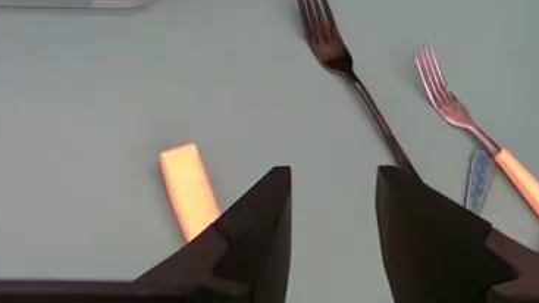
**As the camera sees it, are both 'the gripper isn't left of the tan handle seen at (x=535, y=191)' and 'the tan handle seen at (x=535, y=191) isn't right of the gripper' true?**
no

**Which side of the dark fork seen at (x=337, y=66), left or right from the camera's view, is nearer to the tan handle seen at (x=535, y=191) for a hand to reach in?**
right

